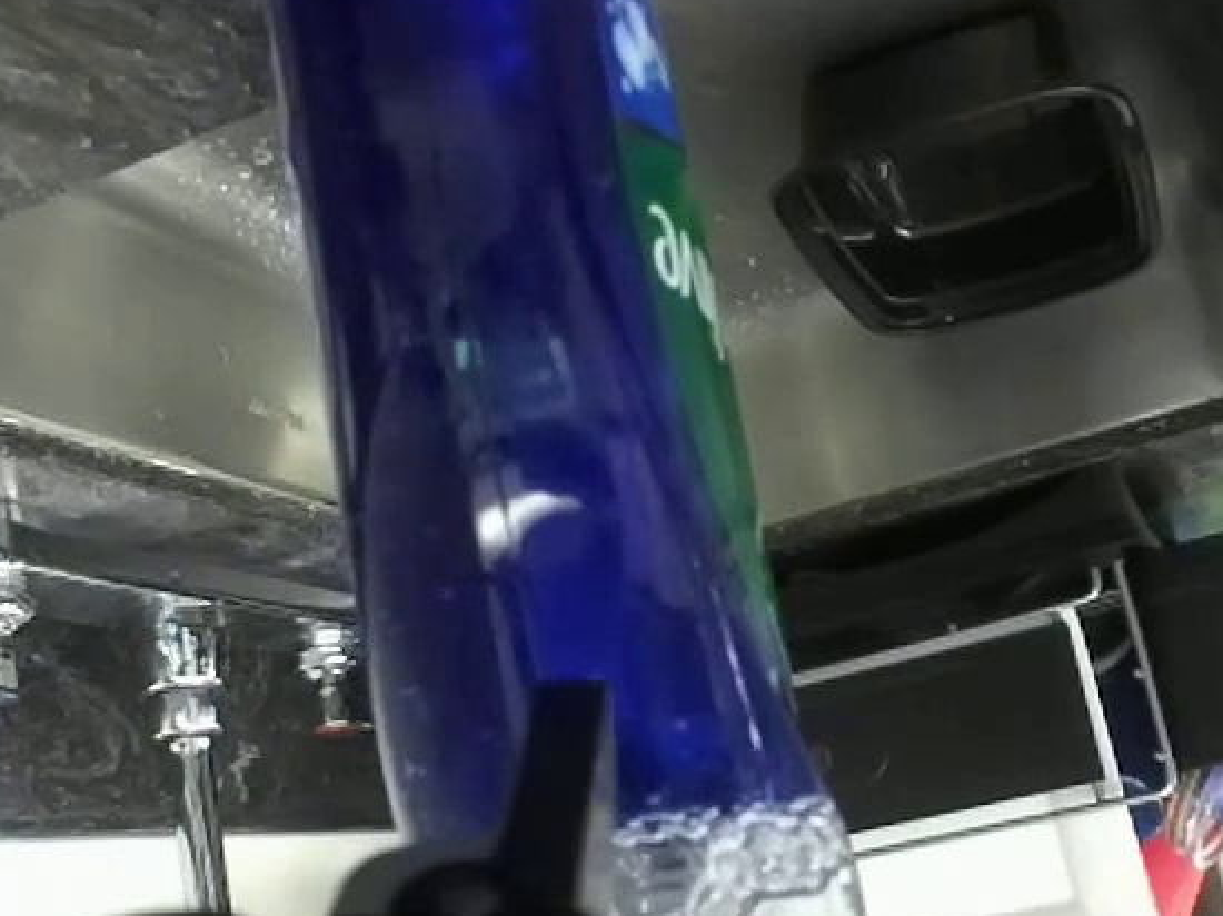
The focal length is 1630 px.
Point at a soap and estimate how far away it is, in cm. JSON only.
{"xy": [521, 403], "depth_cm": 18.8}
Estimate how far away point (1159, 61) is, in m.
0.620
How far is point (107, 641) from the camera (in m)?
0.679
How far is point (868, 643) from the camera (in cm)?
85.0
